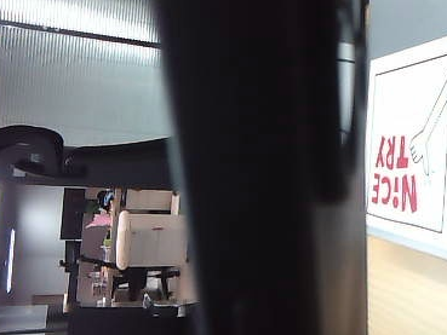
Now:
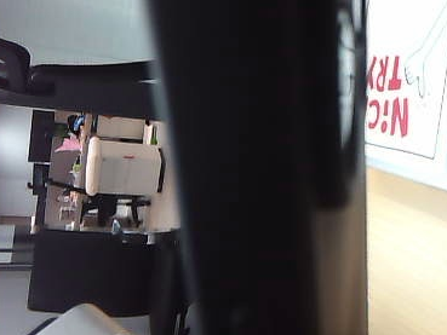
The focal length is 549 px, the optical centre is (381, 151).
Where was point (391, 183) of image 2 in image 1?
[405, 254]
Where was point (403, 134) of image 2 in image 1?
[413, 210]
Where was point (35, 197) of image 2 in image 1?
[67, 275]
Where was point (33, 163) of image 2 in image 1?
[65, 241]
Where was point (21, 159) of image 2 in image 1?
[53, 236]
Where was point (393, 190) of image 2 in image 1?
[406, 261]
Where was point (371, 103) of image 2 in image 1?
[382, 180]
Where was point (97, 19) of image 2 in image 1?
[124, 98]
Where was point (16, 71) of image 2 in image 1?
[51, 158]
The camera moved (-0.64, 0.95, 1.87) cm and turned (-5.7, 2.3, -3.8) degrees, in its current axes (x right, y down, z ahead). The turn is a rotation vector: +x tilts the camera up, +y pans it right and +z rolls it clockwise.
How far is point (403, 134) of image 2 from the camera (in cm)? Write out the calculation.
Match in image 1: (413, 210)
Lens distortion: small
Without the rotation = (413, 210) rotated by (5.7, -2.3, 3.8) degrees = (389, 156)
Parallax in y = 156 − 134 = 22 px
Pixels from centre = 156 − 151 = 5 px
Depth = (focal length × move down − pixels from centre × move ahead) / parallax = (549 × 0.95 − 5 × 1.87) / 22 = (521.55 − 9.35) / 22 = 512.2 / 22 = 23.3 cm
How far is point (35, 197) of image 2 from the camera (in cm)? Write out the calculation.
Match in image 1: (67, 275)
Lens distortion: small
Without the rotation = (67, 275) rotated by (5.7, -2.3, 3.8) degrees = (36, 199)
Parallax in y = 199 − 197 = 2 px, too small to triangulate
Estimated depth ≈ 433.0 cm
